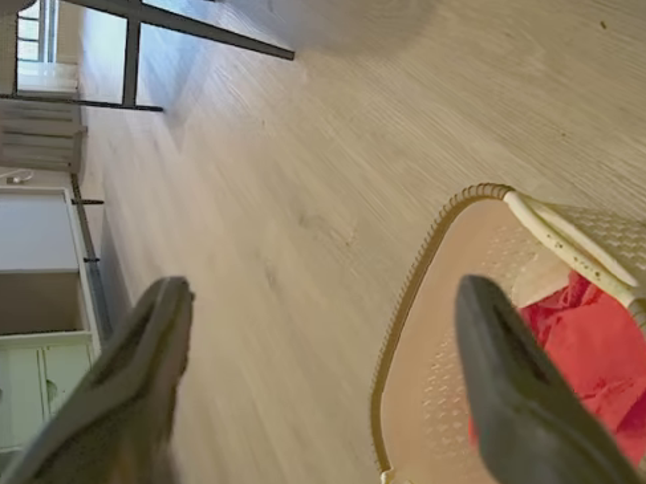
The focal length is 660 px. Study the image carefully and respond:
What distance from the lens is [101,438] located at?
0.078m

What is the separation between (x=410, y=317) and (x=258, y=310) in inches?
29.00

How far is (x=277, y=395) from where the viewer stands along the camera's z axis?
3.858 feet

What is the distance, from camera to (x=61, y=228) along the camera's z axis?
251.7 centimetres

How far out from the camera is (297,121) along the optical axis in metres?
1.073

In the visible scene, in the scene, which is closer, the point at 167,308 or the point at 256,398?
the point at 167,308

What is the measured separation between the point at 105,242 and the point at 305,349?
1876 millimetres

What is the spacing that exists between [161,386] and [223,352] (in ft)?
4.554

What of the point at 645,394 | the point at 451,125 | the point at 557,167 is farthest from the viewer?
the point at 451,125

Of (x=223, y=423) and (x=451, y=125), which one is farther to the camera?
(x=223, y=423)

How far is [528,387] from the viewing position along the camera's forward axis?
0.282ft

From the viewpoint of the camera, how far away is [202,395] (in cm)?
158.0

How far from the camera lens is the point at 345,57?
0.924 meters

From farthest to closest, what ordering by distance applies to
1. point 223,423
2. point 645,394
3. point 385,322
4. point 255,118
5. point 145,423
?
point 223,423
point 255,118
point 385,322
point 645,394
point 145,423

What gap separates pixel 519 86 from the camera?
616 millimetres

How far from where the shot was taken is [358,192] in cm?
90.1

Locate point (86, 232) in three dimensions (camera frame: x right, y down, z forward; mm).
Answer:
(-946, -42, 2602)

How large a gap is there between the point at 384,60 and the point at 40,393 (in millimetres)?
1499

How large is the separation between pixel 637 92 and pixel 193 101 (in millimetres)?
1282

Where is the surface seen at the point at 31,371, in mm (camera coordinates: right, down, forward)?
(-844, 371, 1906)

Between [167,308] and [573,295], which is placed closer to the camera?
[167,308]

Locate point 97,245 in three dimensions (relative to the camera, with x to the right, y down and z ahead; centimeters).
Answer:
(-97.9, 1.2, 282.3)

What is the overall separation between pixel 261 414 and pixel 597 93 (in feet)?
2.975
